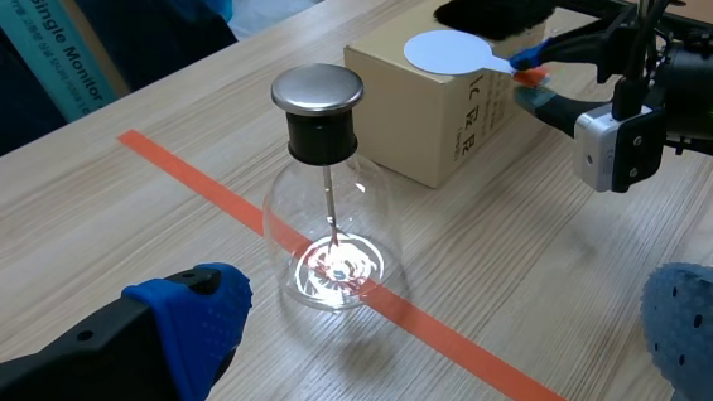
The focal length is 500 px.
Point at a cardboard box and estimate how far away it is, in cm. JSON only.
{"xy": [43, 22], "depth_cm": 52.0}
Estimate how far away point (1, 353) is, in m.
0.33
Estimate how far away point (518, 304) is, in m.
0.36
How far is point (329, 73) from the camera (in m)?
0.27
